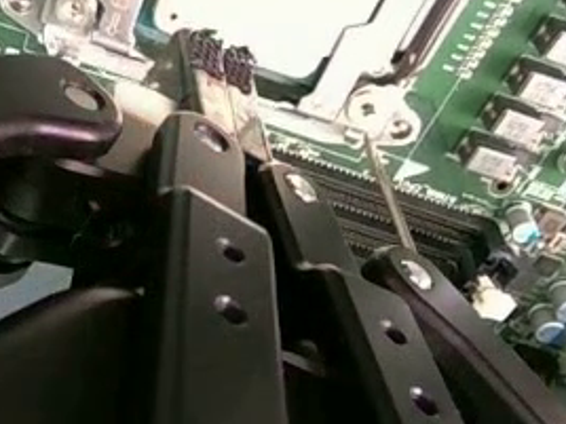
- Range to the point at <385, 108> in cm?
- 20.3 cm
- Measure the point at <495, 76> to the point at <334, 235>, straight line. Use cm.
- 9.4 cm
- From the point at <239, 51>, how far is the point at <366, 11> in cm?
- 3.2 cm
